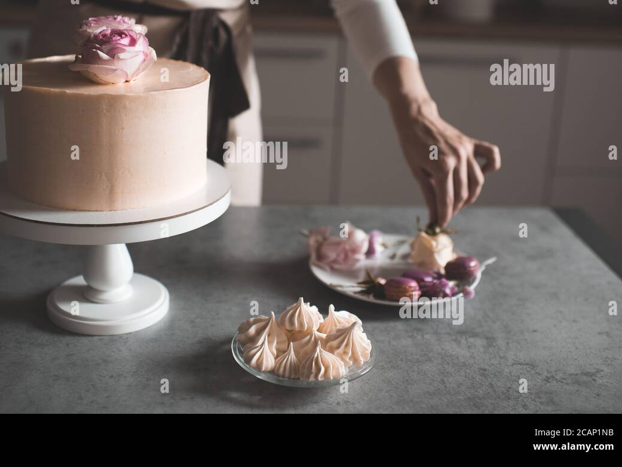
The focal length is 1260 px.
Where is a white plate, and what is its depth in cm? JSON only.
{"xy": [379, 269], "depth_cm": 148.1}
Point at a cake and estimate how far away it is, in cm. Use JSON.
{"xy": [107, 136], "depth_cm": 127.0}
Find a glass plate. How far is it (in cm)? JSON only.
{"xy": [301, 383], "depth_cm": 123.6}
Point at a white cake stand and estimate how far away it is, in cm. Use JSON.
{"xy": [107, 249], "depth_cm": 135.2}
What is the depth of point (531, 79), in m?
2.724
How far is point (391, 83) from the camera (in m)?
1.618
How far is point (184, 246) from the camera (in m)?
1.564
